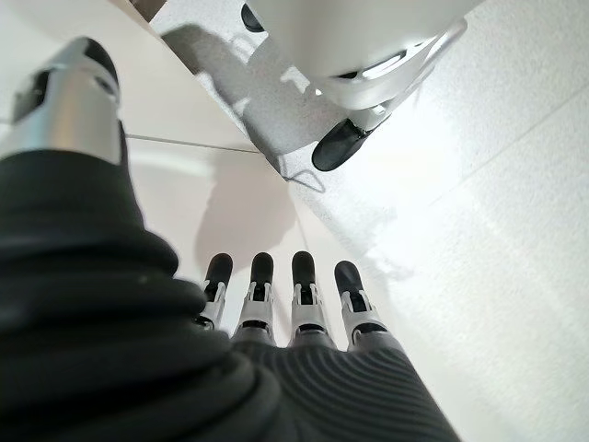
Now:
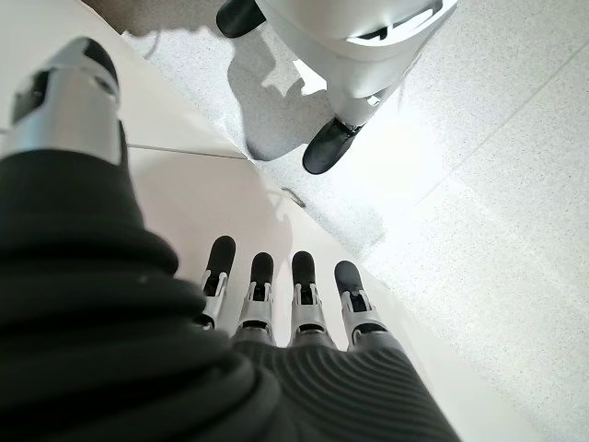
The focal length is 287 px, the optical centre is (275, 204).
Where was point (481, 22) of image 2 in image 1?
[507, 33]
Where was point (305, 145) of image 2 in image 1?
[316, 142]
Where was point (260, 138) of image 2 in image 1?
[274, 132]
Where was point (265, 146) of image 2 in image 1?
[278, 141]
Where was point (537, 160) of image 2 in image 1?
[550, 179]
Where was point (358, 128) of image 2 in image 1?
[369, 131]
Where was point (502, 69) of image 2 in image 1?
[523, 83]
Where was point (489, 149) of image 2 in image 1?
[501, 163]
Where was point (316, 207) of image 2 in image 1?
[321, 205]
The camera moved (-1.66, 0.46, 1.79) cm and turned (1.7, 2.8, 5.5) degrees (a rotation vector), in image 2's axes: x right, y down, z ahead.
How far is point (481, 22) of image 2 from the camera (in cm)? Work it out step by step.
Same point in image 1: (507, 33)
Lens distortion: too large to triangulate
Depth ≈ 51.2 cm
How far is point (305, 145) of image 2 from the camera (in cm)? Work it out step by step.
Same point in image 1: (316, 142)
Lens distortion: small
Without the rotation = (316, 142) rotated by (-1.7, -2.8, -5.5) degrees = (296, 148)
Parallax in x = 296 − 305 = -9 px, too small to triangulate
Depth ≈ 58.1 cm
